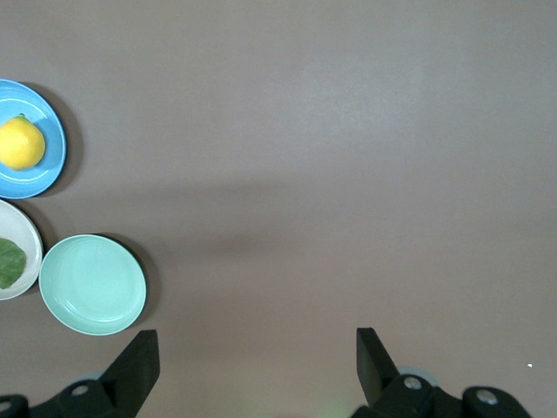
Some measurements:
Which of these two is further from the camera: the lemon, the light blue plate @ x=91, y=280? Answer in a sentence.
Given the lemon and the light blue plate @ x=91, y=280, the farther one from the lens is the light blue plate.
